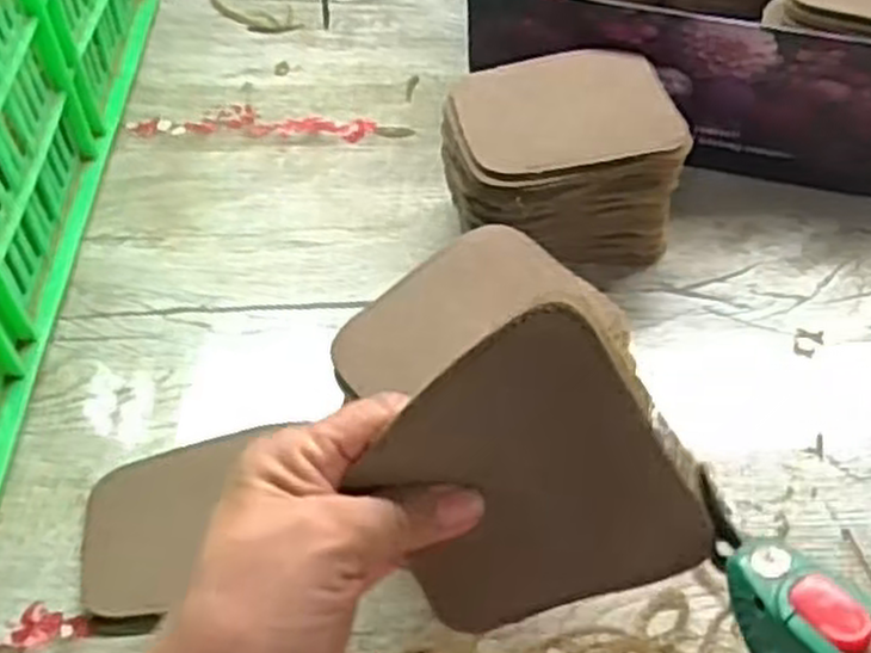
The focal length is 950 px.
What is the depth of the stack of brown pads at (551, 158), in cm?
56.8
